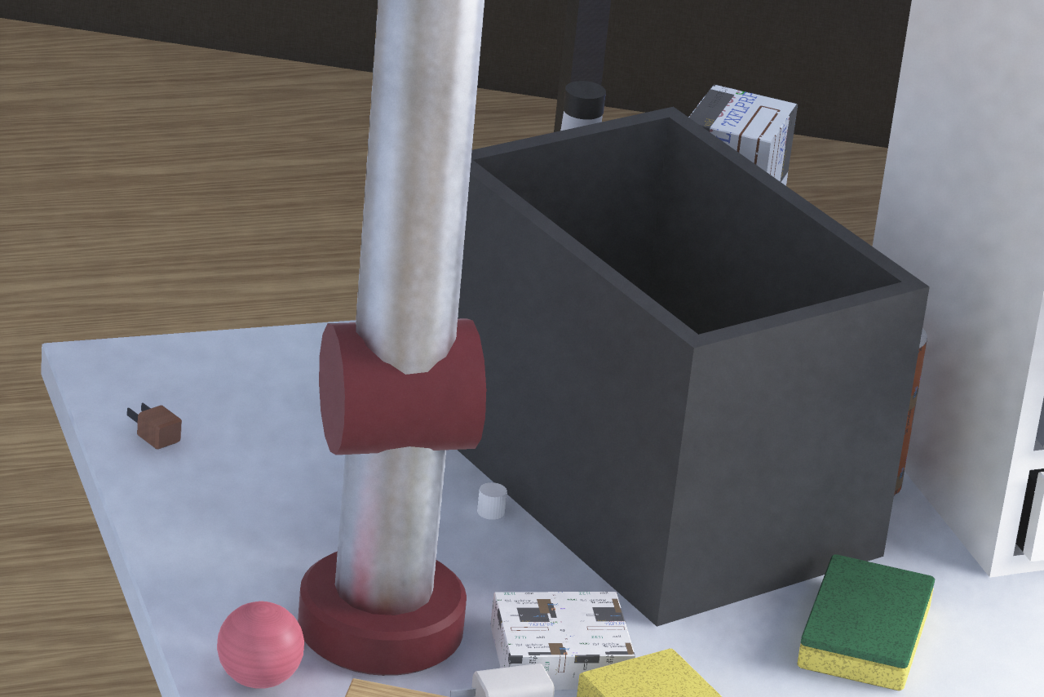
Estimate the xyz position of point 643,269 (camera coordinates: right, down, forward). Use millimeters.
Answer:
(92, -59, 2648)

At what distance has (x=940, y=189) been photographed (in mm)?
2510

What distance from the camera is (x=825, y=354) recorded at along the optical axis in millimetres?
2368

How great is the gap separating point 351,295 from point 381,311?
2397mm

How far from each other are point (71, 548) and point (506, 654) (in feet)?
5.86

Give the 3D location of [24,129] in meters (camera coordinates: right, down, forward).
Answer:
(-0.698, -0.308, 4.935)

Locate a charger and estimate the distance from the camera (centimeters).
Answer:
(157, 425), 252.9 centimeters

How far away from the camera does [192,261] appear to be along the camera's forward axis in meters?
4.65

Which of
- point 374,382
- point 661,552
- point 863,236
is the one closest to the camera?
point 374,382

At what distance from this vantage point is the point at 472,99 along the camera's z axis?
2165mm

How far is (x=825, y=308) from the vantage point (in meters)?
2.36

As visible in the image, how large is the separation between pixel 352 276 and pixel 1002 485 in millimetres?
2269

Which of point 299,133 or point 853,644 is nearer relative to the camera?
point 853,644

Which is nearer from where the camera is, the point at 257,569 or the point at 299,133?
the point at 257,569

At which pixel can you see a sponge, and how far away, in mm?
(866, 622), 2384 mm

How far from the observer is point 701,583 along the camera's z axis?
2.40 meters

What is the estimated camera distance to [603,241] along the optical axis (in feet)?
8.56

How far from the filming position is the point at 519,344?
2472mm

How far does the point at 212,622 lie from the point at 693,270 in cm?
48.1
